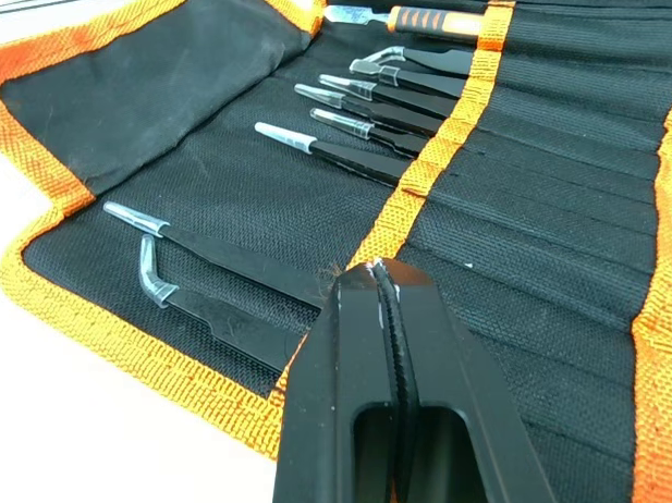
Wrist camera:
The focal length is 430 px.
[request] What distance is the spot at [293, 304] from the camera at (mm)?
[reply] About 110 mm.
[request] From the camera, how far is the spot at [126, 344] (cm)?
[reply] The camera is 10.2 cm from the spot at [126, 344].
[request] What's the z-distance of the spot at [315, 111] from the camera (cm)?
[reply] It's roughly 16.7 cm from the lens.
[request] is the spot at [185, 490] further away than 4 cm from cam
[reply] yes
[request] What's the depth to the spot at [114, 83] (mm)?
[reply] 162 mm or so.
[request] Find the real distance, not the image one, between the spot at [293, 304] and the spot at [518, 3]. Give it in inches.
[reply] It's about 6.1 in.
